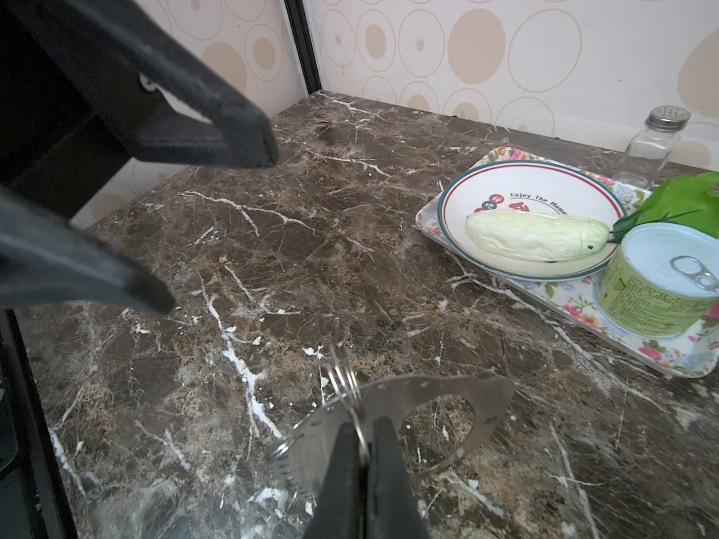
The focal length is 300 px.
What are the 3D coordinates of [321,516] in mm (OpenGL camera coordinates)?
(-8, -47, -62)

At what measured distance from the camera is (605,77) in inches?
16.81

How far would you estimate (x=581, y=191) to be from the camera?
1.185 feet

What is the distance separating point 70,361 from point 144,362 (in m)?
0.10

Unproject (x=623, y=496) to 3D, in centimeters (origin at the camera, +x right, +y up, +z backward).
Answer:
(18.1, -14.5, -20.3)

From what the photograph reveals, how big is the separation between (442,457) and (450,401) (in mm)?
42

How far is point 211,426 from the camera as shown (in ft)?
0.93

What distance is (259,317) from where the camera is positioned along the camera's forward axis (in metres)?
0.35

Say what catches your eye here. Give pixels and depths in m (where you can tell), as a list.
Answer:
- tray [664, 360]: 0.247 m
- key ring [489, 396]

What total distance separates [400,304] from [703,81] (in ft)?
1.53

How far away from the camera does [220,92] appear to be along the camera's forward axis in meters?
0.07

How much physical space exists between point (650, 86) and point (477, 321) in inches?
16.13

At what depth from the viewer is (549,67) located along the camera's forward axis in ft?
1.52

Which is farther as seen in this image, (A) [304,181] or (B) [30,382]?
(A) [304,181]

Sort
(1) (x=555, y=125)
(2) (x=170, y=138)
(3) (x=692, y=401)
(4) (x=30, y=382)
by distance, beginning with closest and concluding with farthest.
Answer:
(2) (x=170, y=138), (3) (x=692, y=401), (4) (x=30, y=382), (1) (x=555, y=125)

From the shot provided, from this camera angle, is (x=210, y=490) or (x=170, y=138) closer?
(x=170, y=138)

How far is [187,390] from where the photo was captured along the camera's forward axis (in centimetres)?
30.9

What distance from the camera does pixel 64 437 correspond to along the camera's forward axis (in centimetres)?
30.1
